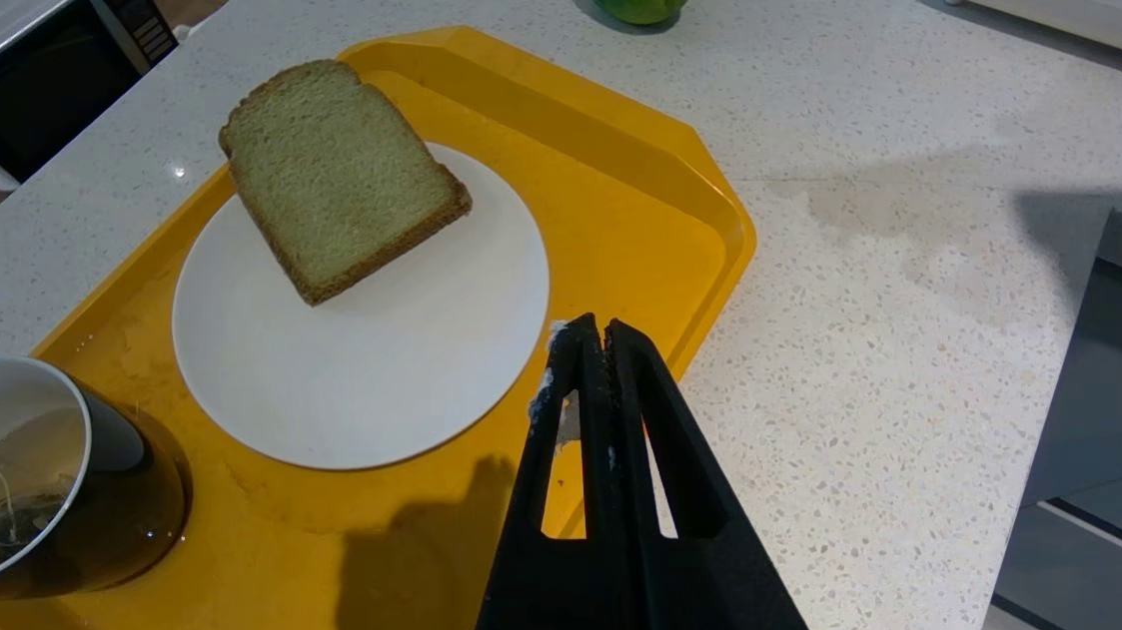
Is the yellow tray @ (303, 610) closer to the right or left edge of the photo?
left
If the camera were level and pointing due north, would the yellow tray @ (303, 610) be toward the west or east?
west
